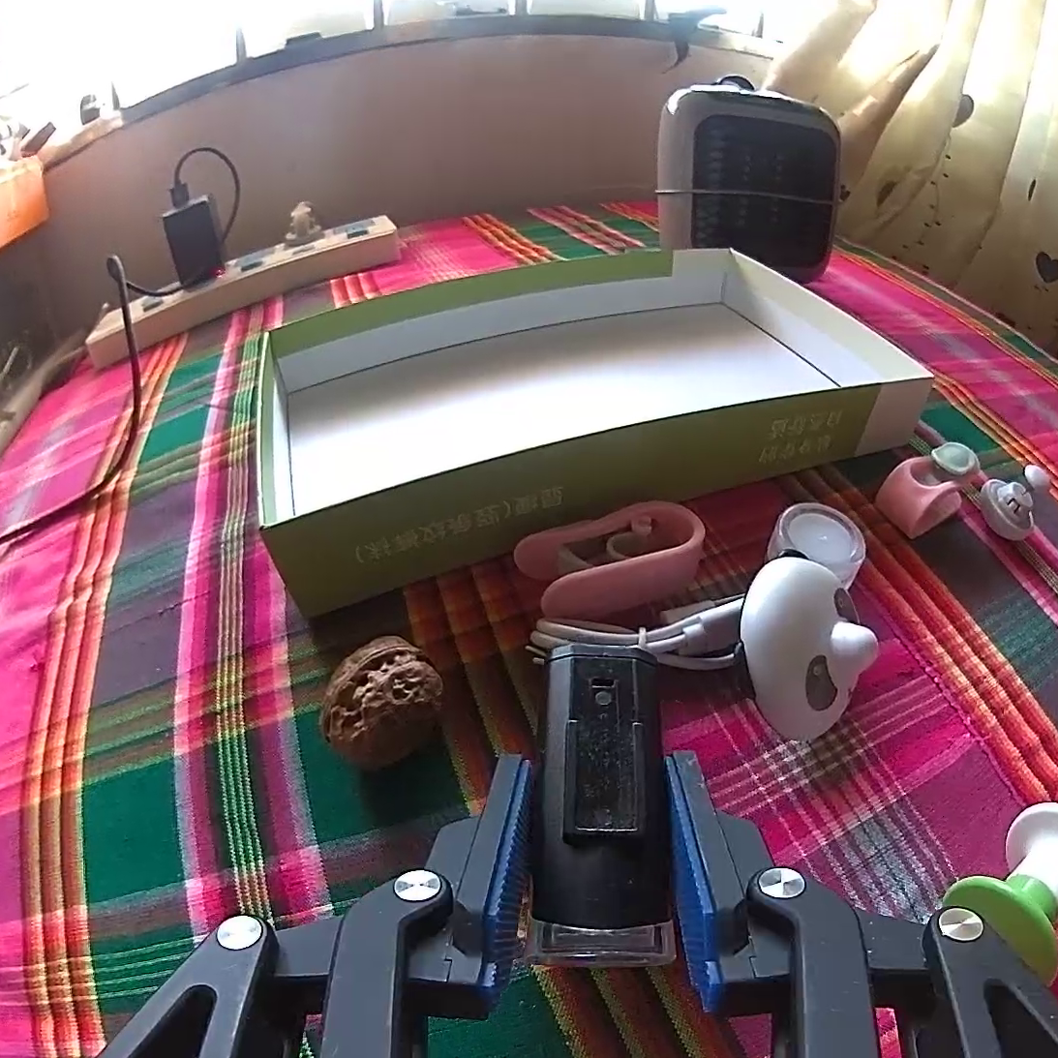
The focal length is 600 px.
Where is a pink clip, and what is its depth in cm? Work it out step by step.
Location: (650, 552)
Endpoints: (549, 581), (704, 537)
Size in pixels = sqrt((704 - 549)**2 + (581 - 537)**2) = 161 px
Actual size ~ 4.2 cm
Distance = focal length * actual size / size in pixels = 600 * 4.2 / 161 = 15.7 cm
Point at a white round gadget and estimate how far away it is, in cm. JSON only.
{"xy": [806, 648], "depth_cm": 12.8}
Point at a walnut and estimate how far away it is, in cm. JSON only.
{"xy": [381, 705], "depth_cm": 11.8}
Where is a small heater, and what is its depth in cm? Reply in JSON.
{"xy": [747, 163], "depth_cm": 26.6}
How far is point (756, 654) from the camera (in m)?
0.127
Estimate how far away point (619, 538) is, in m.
0.161
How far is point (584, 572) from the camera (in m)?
0.149
